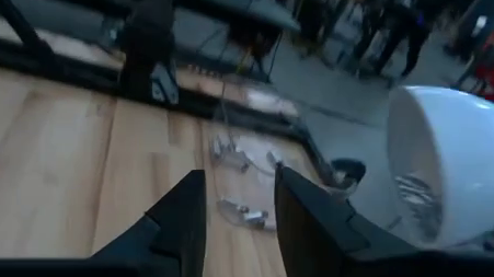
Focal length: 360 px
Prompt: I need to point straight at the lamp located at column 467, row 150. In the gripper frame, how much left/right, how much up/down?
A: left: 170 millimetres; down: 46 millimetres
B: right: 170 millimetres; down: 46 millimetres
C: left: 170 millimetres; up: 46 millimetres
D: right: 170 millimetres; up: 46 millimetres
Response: B

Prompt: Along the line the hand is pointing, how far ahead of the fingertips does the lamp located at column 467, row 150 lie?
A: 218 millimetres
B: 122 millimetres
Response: B

